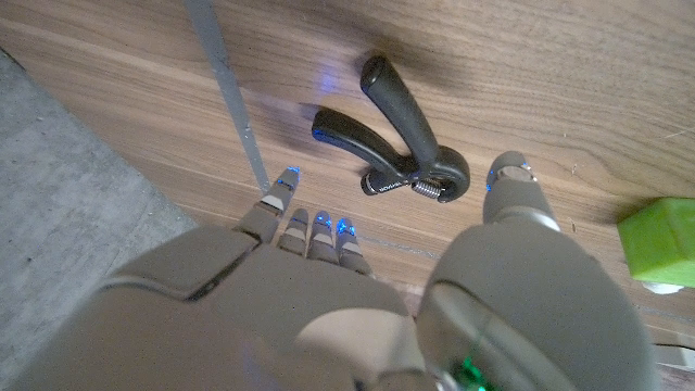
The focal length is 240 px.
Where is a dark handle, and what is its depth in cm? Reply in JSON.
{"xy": [384, 88], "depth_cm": 14.7}
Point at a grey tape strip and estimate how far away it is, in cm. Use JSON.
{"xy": [211, 28], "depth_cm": 16.2}
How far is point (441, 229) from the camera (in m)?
0.347
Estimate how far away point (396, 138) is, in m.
0.209
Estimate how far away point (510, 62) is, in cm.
14.0
